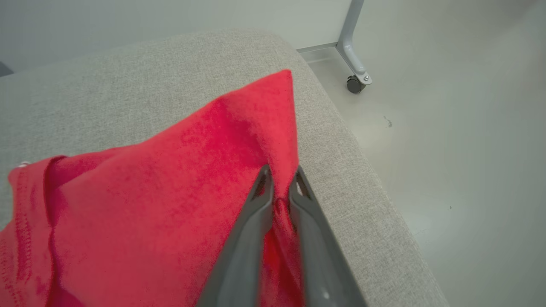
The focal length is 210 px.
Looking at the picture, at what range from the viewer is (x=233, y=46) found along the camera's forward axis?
11.46 inches

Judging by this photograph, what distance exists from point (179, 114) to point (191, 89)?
0.037 metres

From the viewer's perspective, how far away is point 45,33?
42.5 centimetres

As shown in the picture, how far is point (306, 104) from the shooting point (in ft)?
0.796

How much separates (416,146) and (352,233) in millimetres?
486

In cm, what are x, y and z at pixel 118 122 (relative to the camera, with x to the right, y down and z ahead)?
(-15.4, -2.9, 20.7)

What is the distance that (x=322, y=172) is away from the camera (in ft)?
0.661

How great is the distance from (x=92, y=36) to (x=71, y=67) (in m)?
0.335

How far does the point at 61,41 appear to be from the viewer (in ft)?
1.484

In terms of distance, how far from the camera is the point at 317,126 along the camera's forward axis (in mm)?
229

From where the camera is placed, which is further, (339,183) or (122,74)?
(122,74)

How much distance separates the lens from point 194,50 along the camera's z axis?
276 mm

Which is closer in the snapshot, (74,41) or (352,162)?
(352,162)

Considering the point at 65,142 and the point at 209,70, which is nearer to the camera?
the point at 65,142

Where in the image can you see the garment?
(149, 192)

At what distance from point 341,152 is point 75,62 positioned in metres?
0.338

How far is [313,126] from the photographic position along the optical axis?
22.8cm

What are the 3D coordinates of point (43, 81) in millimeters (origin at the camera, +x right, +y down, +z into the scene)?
(-268, -82, 231)
